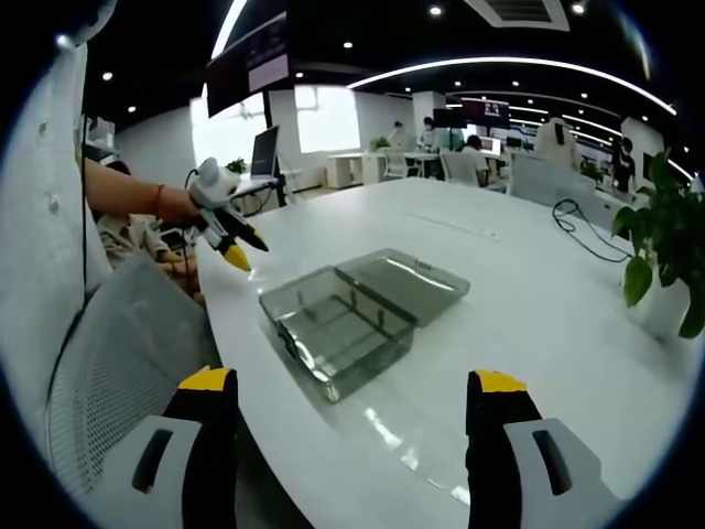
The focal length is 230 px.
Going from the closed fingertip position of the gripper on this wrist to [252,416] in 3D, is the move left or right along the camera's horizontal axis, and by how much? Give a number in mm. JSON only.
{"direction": "left", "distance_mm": 103}

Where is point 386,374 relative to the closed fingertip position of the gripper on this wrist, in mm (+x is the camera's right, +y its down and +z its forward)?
(30, 47, 96)

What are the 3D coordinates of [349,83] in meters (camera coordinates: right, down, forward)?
(-0.089, -4.642, 4.460)

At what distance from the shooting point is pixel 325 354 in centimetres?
25.0

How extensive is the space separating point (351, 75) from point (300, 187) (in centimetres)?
310.6

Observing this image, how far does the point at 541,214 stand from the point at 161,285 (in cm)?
107.1

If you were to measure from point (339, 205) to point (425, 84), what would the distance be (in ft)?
19.441

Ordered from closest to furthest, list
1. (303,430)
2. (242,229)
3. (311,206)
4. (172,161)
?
1. (303,430)
2. (242,229)
3. (311,206)
4. (172,161)

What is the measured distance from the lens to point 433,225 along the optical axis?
1.868 ft

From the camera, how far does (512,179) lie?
4.581 feet

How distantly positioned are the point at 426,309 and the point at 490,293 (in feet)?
0.436

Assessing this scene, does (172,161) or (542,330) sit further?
(172,161)

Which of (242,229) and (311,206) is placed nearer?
(242,229)

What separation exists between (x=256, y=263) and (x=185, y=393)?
42.7cm

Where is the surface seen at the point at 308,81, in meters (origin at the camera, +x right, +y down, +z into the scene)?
(-1.042, -4.425, 4.090)

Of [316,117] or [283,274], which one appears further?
[316,117]

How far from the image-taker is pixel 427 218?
61.6 cm

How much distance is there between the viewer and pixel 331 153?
198.96 inches

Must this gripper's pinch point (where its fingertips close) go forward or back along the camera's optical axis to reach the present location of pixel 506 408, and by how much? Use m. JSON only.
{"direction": "back", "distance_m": 0.061}

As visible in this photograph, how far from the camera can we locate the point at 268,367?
237 mm

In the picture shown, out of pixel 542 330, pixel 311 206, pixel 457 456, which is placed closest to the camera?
pixel 457 456

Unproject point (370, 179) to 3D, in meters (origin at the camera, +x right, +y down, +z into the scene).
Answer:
(0.314, -1.630, 3.996)

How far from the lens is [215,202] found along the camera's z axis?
1.059ft

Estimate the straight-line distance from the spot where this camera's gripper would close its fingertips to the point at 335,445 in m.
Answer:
0.096

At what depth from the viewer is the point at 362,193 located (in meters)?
0.958

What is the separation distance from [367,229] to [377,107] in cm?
627.6

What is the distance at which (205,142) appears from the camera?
349.9cm
